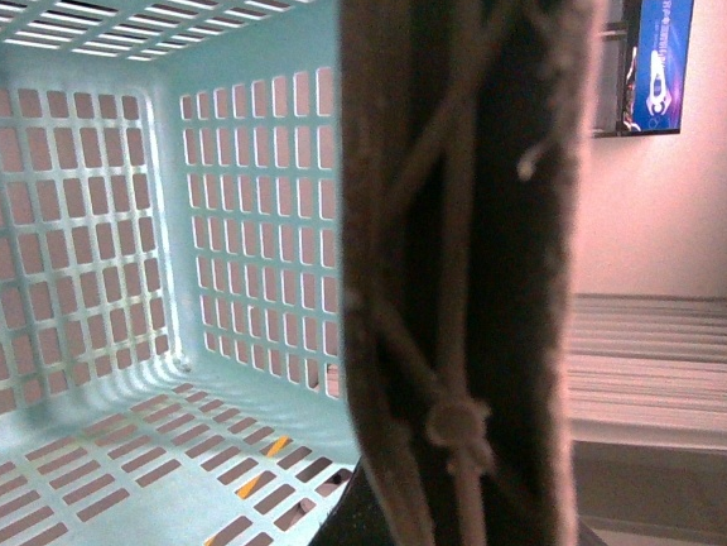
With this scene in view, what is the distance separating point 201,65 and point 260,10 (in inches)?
2.41

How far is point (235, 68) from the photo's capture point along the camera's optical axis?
0.887 feet

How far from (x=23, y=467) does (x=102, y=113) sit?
0.651 feet

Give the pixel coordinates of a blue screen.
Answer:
(659, 56)

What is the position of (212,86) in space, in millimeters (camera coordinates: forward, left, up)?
(283, 84, 103)

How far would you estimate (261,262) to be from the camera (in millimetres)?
307

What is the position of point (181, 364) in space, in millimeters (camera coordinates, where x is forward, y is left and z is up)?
(355, 129, -65)

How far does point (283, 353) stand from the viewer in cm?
31.6

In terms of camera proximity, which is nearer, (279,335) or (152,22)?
(152,22)

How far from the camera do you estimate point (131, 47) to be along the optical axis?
10.67 inches

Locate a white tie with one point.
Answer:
(458, 427)

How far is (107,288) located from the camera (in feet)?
1.02

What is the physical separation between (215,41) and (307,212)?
10.1 centimetres

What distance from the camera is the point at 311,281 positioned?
11.40 inches

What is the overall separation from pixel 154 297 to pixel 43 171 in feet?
0.34

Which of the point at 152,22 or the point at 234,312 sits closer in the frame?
the point at 152,22

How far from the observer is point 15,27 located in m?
0.22

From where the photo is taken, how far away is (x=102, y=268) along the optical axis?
0.30 meters
